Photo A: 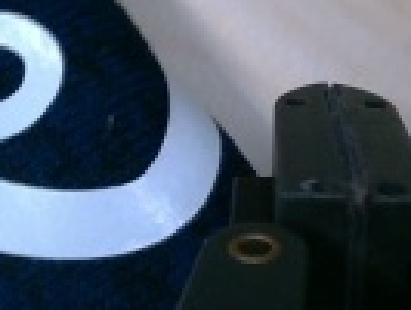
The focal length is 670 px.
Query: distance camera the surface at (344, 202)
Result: 3.0 inches.
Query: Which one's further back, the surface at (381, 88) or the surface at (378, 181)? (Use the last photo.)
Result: The surface at (381, 88).
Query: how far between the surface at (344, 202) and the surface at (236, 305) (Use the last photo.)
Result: 0.8 inches.
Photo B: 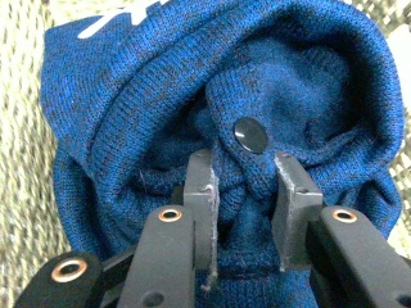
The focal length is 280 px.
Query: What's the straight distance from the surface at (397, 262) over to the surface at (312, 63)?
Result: 2.8 inches.
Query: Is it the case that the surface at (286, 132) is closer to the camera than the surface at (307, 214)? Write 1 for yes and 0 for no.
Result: 0
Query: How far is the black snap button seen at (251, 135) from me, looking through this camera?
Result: 3.4 inches.
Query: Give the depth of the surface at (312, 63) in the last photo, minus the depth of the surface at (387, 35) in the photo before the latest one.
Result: -1.5 inches.
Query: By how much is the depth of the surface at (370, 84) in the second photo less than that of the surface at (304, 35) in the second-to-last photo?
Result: 1.8 inches.
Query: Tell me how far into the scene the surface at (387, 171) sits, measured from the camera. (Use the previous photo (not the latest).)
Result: 3.1 inches.
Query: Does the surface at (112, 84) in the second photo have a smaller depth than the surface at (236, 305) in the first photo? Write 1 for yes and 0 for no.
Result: 0
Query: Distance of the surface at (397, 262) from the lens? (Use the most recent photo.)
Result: 2.1 inches.
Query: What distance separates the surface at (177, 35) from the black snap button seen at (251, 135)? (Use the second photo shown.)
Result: 1.5 inches.
